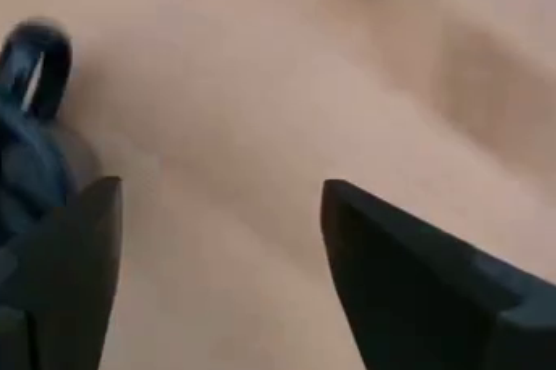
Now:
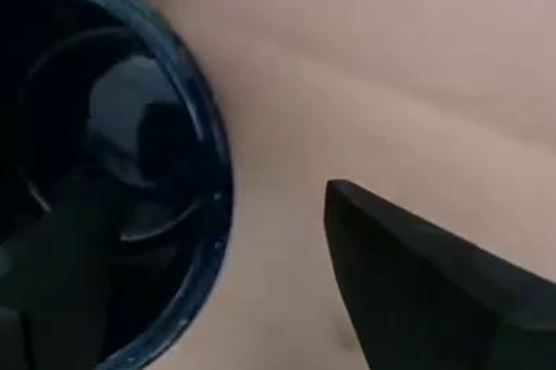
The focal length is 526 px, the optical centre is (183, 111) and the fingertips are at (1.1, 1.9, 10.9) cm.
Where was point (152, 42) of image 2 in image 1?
[37, 158]
